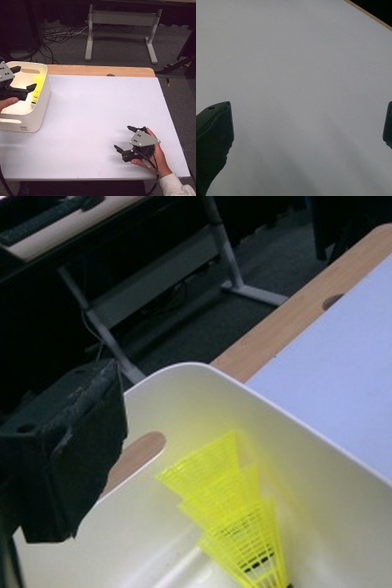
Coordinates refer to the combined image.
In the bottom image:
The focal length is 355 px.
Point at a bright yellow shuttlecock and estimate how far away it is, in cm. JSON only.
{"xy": [237, 519], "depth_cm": 24.6}
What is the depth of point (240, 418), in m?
0.23
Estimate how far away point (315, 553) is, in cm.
26.3
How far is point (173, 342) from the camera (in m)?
1.81
